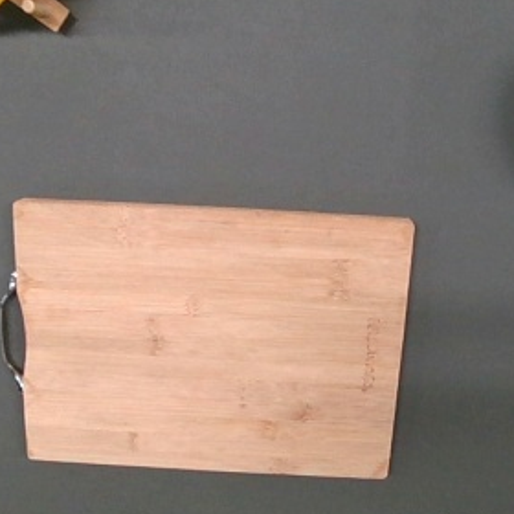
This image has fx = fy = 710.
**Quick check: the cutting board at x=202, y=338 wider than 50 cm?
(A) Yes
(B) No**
(B)

